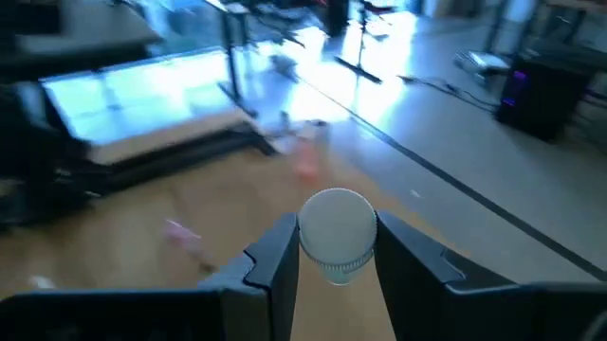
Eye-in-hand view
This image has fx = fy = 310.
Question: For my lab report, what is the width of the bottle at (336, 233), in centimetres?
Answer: 2.6 cm.

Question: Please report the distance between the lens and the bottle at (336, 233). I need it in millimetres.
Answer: 96 mm.

